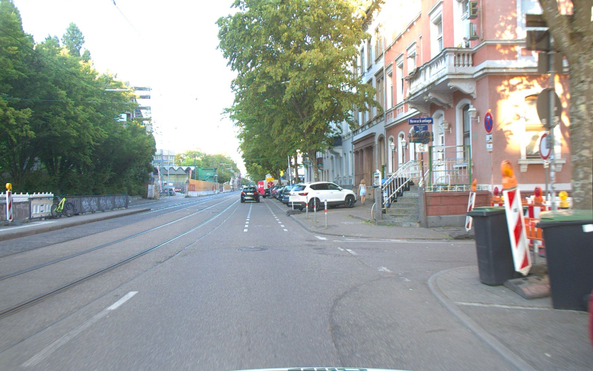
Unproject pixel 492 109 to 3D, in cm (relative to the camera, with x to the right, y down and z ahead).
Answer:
(632, -230, 1649)

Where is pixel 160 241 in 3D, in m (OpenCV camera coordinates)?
(-3.90, 1.56, 13.83)

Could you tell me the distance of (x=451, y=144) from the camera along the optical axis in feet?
65.0

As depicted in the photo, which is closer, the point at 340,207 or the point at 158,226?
the point at 158,226

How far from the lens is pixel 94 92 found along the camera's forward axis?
144 ft

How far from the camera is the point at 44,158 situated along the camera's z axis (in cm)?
3918

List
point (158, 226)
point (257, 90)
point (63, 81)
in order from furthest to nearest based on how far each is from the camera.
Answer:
point (63, 81) > point (257, 90) > point (158, 226)

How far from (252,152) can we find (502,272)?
62.7m

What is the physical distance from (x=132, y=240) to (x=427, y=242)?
8234 mm

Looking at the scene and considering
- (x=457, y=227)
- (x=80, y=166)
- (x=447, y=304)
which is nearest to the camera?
(x=447, y=304)

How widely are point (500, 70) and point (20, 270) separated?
14.6 m

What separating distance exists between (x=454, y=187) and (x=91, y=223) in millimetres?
15162

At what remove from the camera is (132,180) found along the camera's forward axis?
217 ft

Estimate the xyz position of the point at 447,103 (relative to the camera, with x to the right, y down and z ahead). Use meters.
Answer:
(5.82, -2.98, 19.82)

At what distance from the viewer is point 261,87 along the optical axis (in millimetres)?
27364

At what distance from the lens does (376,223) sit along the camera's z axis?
17.6m

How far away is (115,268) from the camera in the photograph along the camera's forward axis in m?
9.38

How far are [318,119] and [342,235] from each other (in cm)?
1522

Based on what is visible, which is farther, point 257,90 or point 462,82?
point 257,90

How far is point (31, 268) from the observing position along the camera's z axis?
9513mm

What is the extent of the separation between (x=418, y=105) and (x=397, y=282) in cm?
1525

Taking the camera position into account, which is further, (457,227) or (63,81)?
(63,81)

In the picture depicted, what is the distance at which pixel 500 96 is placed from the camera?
16504 millimetres
